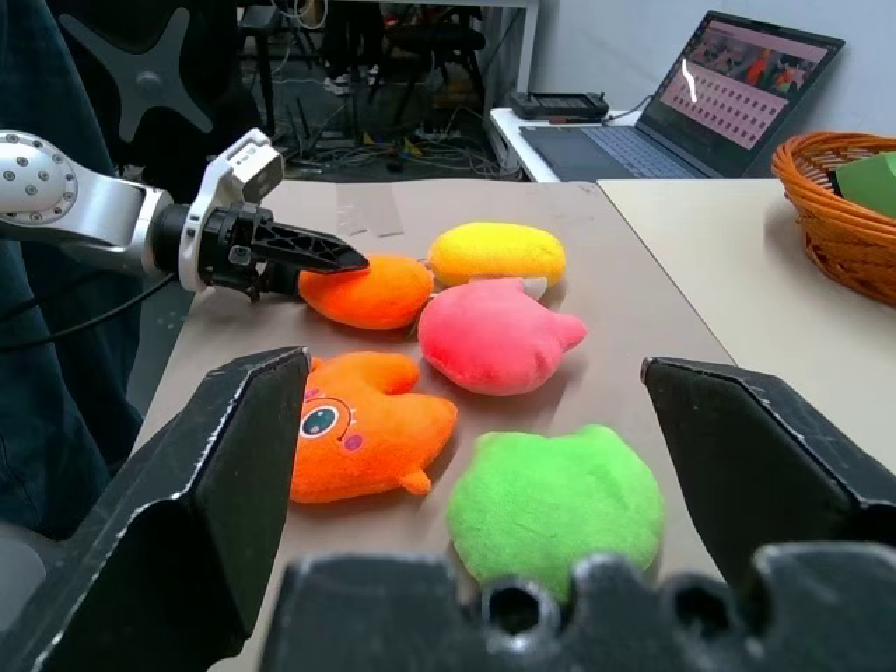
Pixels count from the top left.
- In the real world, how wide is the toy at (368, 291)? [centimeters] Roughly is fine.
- roughly 4 centimeters
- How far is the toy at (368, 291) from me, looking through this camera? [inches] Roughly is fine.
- roughly 15 inches
